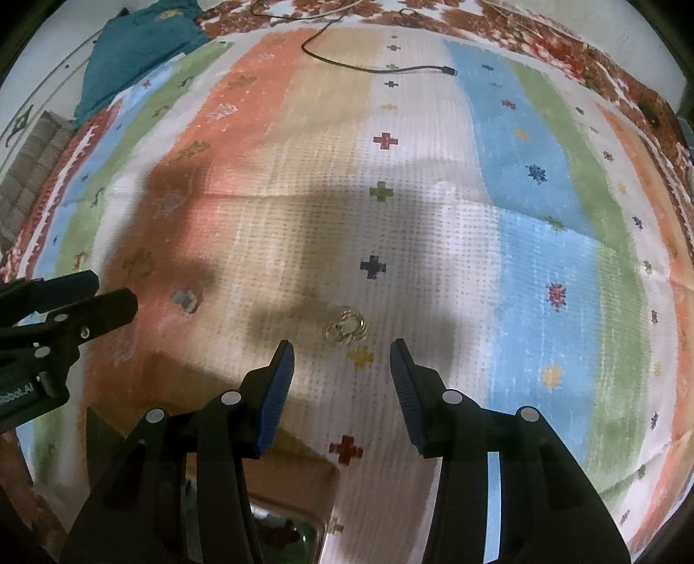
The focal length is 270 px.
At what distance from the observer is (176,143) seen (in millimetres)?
221

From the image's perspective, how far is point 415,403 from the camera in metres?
0.07

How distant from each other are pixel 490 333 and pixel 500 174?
13.3 cm

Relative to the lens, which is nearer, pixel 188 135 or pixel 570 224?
pixel 570 224

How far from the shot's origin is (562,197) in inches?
6.80

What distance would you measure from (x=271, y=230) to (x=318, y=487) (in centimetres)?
16.7

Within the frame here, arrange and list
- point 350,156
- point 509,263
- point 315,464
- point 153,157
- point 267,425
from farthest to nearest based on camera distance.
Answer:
point 153,157
point 350,156
point 509,263
point 315,464
point 267,425

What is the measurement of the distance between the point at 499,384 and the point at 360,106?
25.9cm

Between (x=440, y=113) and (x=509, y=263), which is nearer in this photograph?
(x=509, y=263)

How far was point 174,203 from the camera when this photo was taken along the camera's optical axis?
0.638 ft

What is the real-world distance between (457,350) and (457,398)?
0.08 meters

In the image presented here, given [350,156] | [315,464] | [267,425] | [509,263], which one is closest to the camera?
[267,425]

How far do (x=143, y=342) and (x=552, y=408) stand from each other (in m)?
0.29

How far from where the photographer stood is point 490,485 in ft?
0.37

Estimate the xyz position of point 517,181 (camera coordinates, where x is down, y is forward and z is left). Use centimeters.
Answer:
(-8.7, 17.9, -14.4)

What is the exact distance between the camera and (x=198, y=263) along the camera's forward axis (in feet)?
0.57

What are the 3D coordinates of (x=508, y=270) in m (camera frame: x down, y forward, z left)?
(-0.009, 0.155, -0.109)

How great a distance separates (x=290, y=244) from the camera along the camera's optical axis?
0.17 m

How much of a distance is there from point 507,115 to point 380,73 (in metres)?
0.15

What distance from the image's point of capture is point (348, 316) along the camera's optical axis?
0.16 metres

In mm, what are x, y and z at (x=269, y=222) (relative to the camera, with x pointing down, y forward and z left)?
(-44, 181, 55)

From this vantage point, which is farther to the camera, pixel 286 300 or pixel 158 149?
pixel 158 149

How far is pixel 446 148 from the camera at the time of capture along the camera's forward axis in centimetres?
19.3
